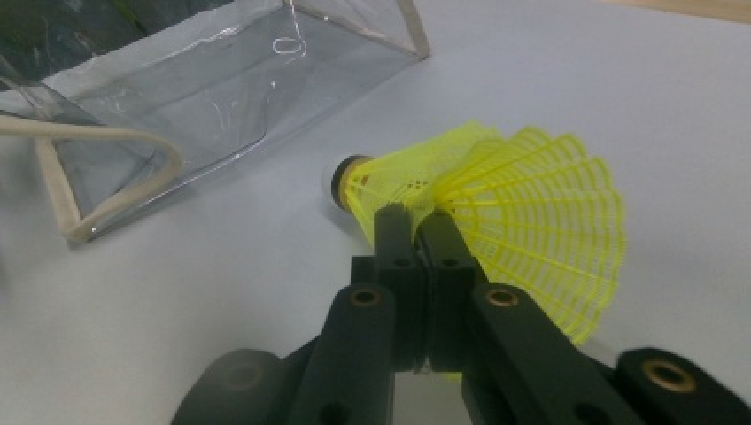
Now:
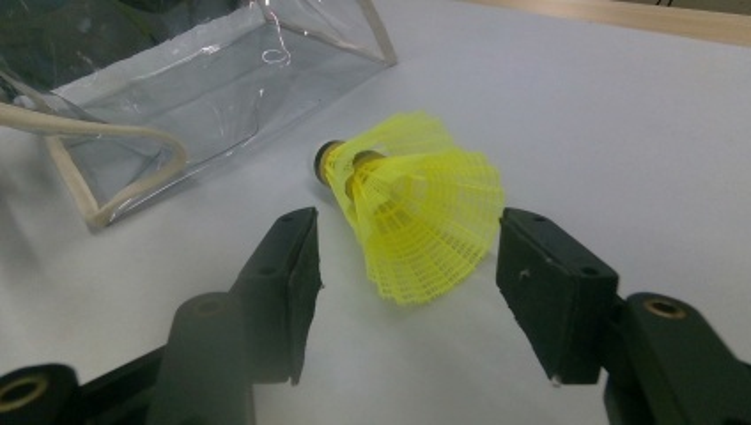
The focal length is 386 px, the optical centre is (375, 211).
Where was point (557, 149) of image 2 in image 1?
[632, 172]
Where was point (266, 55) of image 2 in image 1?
[277, 45]
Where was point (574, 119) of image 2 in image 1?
[652, 134]
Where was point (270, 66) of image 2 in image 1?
[282, 57]
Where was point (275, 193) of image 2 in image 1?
[284, 212]
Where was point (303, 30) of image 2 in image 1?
[323, 16]
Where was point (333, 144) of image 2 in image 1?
[357, 159]
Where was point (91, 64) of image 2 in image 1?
[89, 49]
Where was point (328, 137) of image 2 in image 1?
[350, 146]
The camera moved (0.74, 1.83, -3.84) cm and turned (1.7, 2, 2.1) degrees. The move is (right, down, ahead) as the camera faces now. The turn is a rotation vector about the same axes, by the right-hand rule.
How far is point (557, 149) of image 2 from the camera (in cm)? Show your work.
Same point in image 1: (632, 172)
Lens distortion: small
Corrected for the turn = (632, 172) rotated by (-1.7, -2, -2.1) degrees = (611, 175)
Disparity in x = 611 - 557 = 54 px
Pixels from centre = 611 - 375 = 236 px
Depth = (focal length * move right - pixels from centre * move ahead) / disparity = (386 * 0.74 - 236 * (-3.84)) / 54 = (285.64 - (-906.24)) / 54 = 1191.88 / 54 = 22.1 cm
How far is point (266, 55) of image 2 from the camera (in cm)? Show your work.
Same point in image 1: (277, 45)
Lens distortion: small
Corrected for the turn = (277, 45) rotated by (-1.7, -2, -2.1) degrees = (258, 61)
Disparity in x = 258 - 266 = -8 px, too small to triangulate
Estimated depth ~ 37.0 cm
